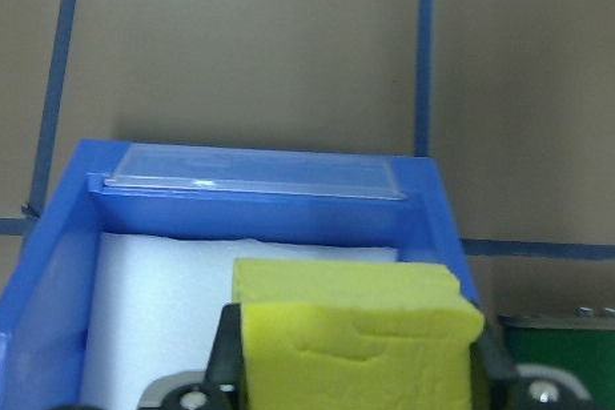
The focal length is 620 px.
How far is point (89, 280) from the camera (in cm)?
34.8
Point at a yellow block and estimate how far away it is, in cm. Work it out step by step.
Pixel: (357, 345)
Edge pixels: (244, 346), (467, 346)
Size in the image = 467 - 244 = 223 px
Physical size ≈ 4.8 cm
Distance = focal length · physical size / size in the image = 620 · 4.8 / 223 = 13.3 cm
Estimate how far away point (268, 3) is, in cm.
43.8
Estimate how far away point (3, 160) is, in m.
0.401
